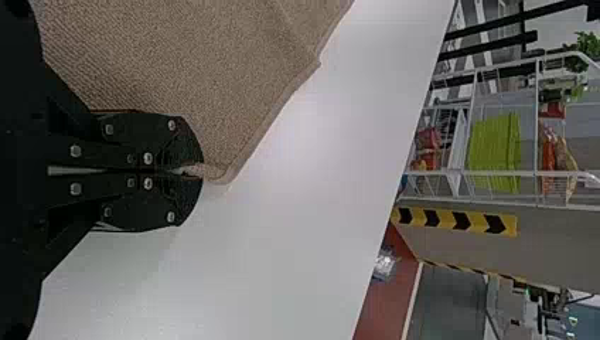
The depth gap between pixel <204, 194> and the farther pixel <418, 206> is 76.9 inches.
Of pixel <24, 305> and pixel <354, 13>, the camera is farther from pixel <354, 13>.
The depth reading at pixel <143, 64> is 7.1 inches.
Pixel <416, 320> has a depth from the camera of 107.7 inches.
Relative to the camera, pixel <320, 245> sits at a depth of 12.2 inches.
